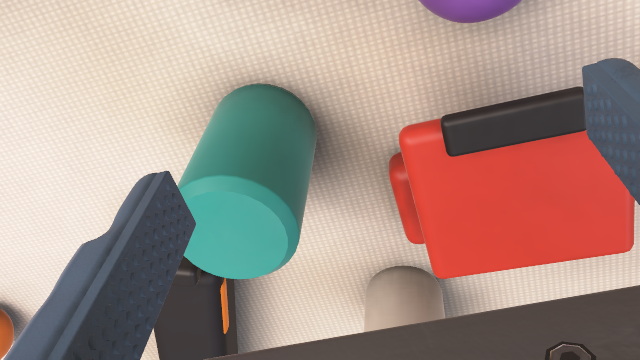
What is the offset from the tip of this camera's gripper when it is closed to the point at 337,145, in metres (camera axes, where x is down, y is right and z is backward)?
(-0.013, -0.003, -0.178)

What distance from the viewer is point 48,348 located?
10.4 centimetres

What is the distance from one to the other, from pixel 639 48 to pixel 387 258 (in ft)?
0.633

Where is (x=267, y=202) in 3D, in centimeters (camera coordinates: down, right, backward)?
(1.0, -2.2, -23.9)

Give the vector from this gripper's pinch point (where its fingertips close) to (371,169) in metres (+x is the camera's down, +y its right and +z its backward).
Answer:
(0.001, 0.018, -0.186)

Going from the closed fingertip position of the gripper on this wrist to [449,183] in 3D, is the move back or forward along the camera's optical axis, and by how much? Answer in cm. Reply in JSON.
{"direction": "forward", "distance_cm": 10.8}

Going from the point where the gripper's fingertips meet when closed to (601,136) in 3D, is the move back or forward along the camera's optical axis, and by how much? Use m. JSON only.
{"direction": "back", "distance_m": 0.022}

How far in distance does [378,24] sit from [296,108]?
6.1cm

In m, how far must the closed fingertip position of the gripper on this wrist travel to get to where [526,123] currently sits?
0.112

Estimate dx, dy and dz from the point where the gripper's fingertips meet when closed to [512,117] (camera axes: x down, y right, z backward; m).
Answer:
(-0.019, 0.067, -0.082)

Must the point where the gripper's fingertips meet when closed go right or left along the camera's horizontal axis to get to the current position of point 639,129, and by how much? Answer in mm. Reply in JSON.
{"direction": "right", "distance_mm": 48}

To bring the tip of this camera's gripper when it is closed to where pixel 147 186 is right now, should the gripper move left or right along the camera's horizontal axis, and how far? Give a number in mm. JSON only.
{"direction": "left", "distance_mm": 60}

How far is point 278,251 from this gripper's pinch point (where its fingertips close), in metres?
0.114

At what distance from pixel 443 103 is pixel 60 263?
0.297m

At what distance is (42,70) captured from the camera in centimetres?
31.8

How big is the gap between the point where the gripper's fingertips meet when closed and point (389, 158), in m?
0.183

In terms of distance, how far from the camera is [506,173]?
254 millimetres

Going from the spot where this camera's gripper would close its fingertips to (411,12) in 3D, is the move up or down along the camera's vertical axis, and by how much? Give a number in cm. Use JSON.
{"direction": "up", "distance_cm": 7.7}

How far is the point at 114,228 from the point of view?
0.449ft

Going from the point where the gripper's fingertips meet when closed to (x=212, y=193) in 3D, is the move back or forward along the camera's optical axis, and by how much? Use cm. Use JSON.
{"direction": "forward", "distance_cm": 8.5}
